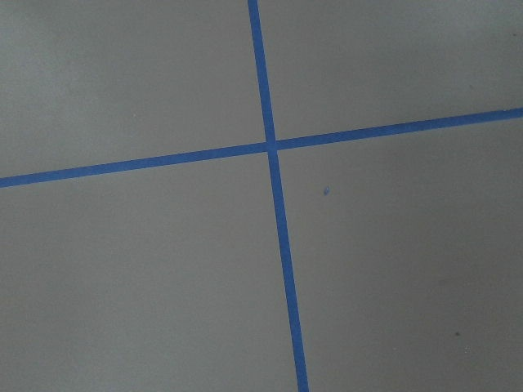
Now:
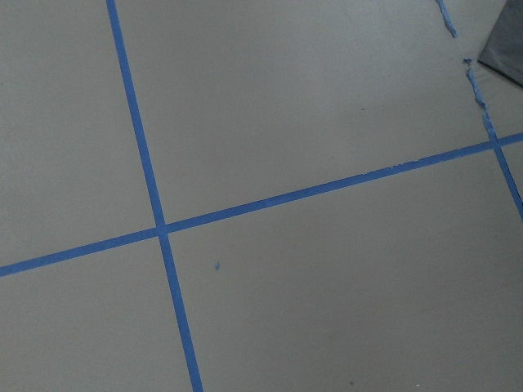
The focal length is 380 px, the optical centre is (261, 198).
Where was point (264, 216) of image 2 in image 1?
[383, 144]
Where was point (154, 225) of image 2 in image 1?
[264, 140]
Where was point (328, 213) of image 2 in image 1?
[456, 149]
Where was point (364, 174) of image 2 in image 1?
[505, 110]
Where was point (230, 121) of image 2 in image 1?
[357, 34]
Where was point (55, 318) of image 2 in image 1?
[158, 220]
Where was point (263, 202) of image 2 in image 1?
[384, 129]
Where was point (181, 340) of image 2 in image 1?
[281, 260]
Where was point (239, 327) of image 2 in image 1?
[341, 257]
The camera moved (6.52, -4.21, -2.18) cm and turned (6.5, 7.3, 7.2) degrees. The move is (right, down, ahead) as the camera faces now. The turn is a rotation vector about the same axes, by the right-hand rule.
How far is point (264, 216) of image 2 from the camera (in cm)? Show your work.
Match in image 1: (383, 144)
Lens distortion: small
With the camera's turn undone = (383, 144) rotated by (-6.5, -7.3, -7.2) degrees = (326, 177)
Disparity in x = 326 - 264 = 62 px
Pixels from centre = 326 - 261 = 65 px
Depth = (focal length * move right - pixels from centre * move ahead) / disparity = (380 * 6.52 - 65 * (-2.18)) / 62 = (2477.6 - (-141.7)) / 62 = 2619.3 / 62 = 42.2 cm
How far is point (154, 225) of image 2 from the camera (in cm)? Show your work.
Match in image 1: (264, 140)
Lens distortion: small
With the camera's turn undone = (264, 140) rotated by (-6.5, -7.3, -7.2) degrees = (211, 186)
Disparity in x = 211 - 154 = 57 px
Pixels from centre = 211 - 261 = -50 px
Depth = (focal length * move right - pixels from centre * move ahead) / disparity = (380 * 6.52 - (-50) * (-2.18)) / 57 = (2477.6 - 109) / 57 = 2368.6 / 57 = 41.6 cm
